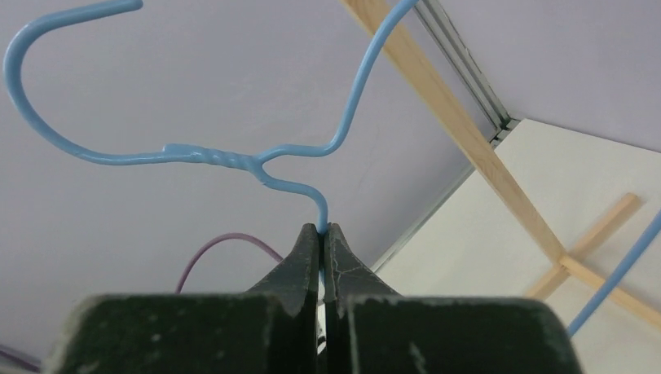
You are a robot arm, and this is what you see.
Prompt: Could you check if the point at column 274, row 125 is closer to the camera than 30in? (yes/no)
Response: yes

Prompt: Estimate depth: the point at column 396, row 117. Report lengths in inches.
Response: 28.9

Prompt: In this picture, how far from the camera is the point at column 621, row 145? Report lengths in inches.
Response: 22.5

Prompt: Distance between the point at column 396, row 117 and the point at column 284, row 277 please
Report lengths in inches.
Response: 26.9

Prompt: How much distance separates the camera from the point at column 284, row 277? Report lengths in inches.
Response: 3.5

